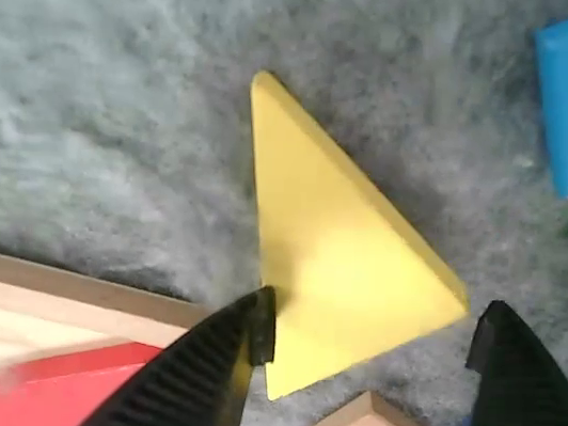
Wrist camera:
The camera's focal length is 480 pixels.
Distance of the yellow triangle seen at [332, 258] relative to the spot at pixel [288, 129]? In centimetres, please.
3.1 cm
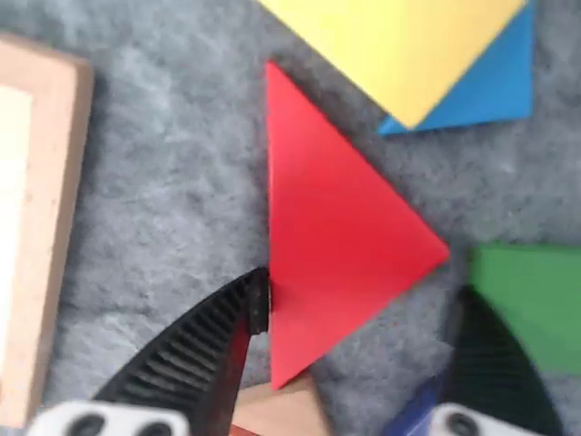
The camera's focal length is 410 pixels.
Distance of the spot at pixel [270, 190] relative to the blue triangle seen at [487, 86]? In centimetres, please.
5.6 cm
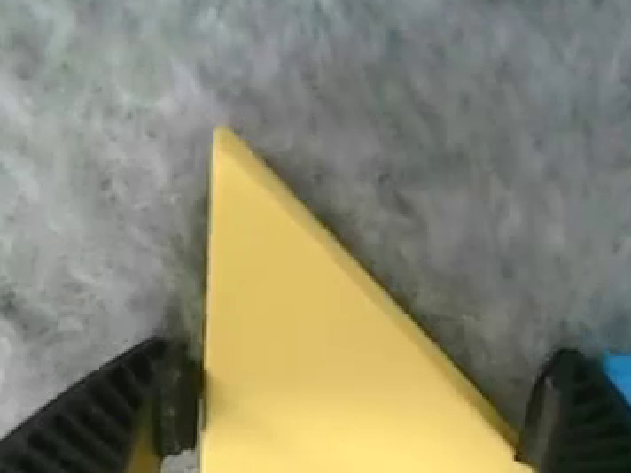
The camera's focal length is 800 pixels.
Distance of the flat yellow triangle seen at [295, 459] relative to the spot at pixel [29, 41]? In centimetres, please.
6.9 cm
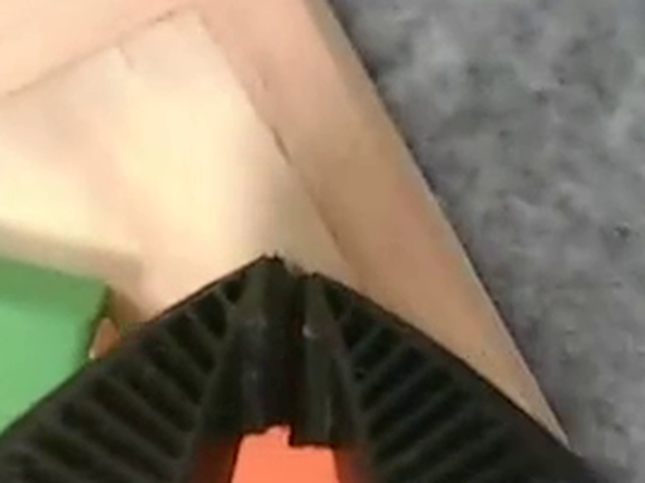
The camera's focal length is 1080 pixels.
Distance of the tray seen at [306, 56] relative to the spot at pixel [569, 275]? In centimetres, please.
4.1 cm
